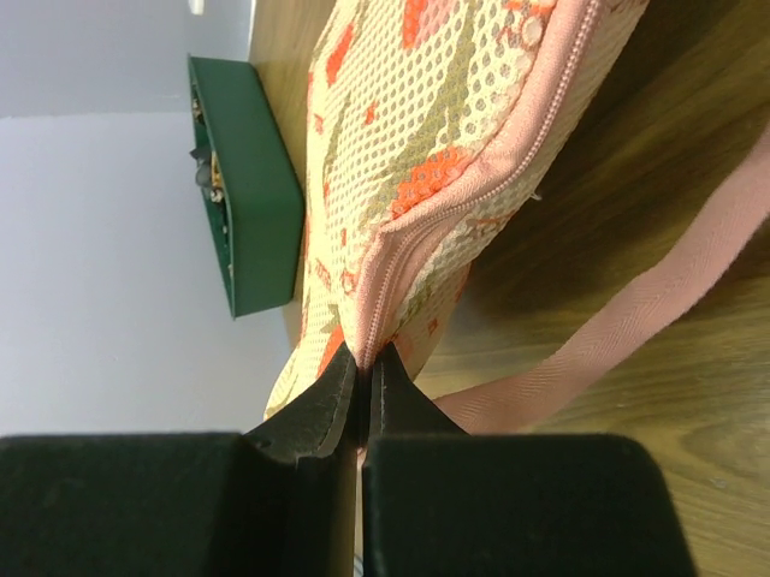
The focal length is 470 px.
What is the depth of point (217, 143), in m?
0.516
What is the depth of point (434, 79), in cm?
10.6
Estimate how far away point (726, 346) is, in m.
0.141
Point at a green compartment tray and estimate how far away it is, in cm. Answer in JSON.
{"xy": [255, 204], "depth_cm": 49.3}
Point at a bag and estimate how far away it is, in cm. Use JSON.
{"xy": [445, 102], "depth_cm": 10.2}
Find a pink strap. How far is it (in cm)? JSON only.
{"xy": [730, 209], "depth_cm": 13.0}
